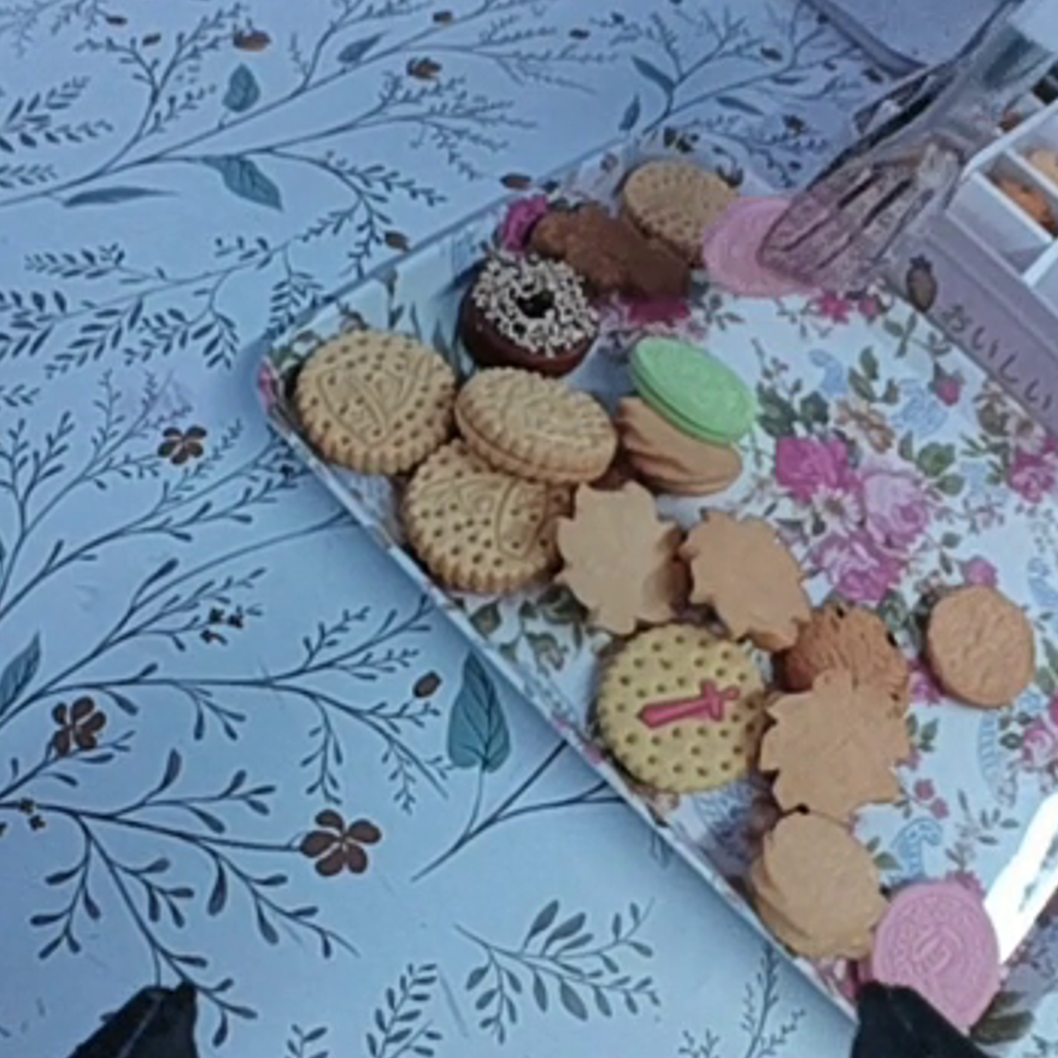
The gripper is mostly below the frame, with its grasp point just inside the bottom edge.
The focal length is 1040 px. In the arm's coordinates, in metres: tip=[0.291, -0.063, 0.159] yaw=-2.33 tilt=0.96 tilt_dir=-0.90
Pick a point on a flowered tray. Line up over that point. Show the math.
Flowered tray: pixel (901, 474)
Where the gripper would land: (410, 1039)
Error right in the image ~ 0.159 m
Error up in the image ~ 0.176 m
Image right, in the arm's axes = (cos(yaw), sin(yaw)) = (cos(-2.33), sin(-2.33)) = (-0.688, -0.725)
Image up, in the arm's axes = (-sin(yaw), cos(yaw)) = (0.725, -0.688)
Move = error right * image right + error up * image up = 0.159 * (-0.688, -0.725) + 0.176 * (0.725, -0.688) = (0.018, -0.236) m
Target = tip + move = (0.291, -0.063) + (0.018, -0.236) = (0.309, -0.299) m
Length of the move = sqrt(0.018**2 + (-0.236)**2) = 0.237 m
Lined up already (within 0.02 m)? 0.237 >= 0.02, so no
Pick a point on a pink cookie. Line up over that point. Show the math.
Pink cookie: pixel (935, 932)
Where the gripper would land: (410, 1039)
Error right in the image ~ 0.142 m
Error up in the image ~ 0.023 m
Image right, in the arm's axes = (cos(yaw), sin(yaw)) = (cos(-2.33), sin(-2.33)) = (-0.688, -0.725)
Image up, in the arm's axes = (-sin(yaw), cos(yaw)) = (0.725, -0.688)
Move = error right * image right + error up * image up = 0.142 * (-0.688, -0.725) + 0.023 * (0.725, -0.688) = (-0.081, -0.119) m
Target = tip + move = (0.291, -0.063) + (-0.081, -0.119) = (0.210, -0.182) m
Length of the move = sqrt((-0.081)**2 + (-0.119)**2) = 0.144 m
Lined up already (within 0.02 m)? 0.144 >= 0.02, so no
